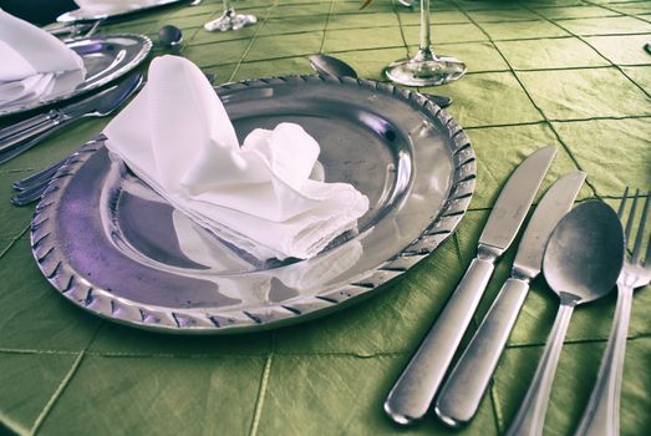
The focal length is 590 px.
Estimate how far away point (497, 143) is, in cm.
47.8
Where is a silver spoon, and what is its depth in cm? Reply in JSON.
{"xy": [350, 71], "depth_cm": 62.3}
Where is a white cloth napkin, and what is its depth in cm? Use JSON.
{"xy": [229, 171], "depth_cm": 38.9}
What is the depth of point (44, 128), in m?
0.580
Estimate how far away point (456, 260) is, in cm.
36.3
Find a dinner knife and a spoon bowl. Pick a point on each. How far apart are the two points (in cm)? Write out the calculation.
Dinner knife: at (467, 293), depth ≈ 32.8 cm
Spoon bowl: at (585, 253), depth ≈ 33.0 cm
Offset across the image ≈ 7.1 cm
Depth offset = 33.0 - 32.8 = 0.2 cm
Distance = sqrt(offset across the image^2 + depth offset^2) = sqrt(7.1^2 + 0.2^2) = 7.1 cm
